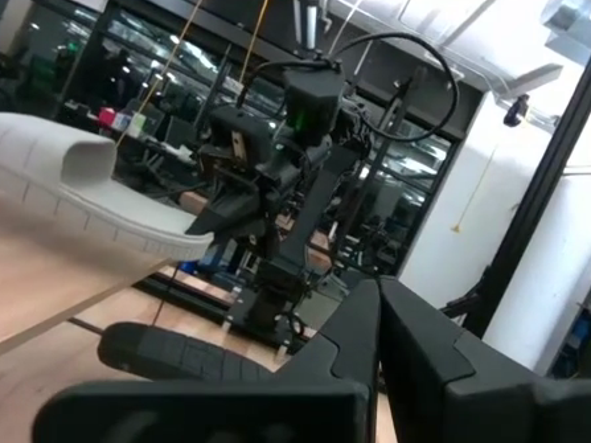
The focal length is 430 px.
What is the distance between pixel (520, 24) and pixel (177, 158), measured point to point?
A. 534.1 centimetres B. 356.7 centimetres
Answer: B.
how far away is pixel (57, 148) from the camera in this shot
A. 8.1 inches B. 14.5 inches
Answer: B.
